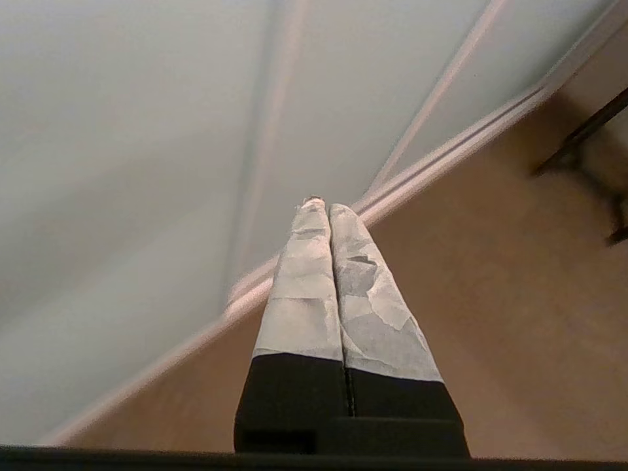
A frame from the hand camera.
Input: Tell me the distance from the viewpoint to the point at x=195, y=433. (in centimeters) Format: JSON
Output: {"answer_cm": 79.8}
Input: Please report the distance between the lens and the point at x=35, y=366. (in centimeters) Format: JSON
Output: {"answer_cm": 43.5}
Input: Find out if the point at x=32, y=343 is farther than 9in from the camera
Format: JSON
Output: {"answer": true}
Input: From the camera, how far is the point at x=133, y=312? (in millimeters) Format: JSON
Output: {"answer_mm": 509}
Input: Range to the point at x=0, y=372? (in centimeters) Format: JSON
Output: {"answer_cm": 39.3}
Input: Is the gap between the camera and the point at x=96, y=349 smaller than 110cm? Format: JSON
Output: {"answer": true}
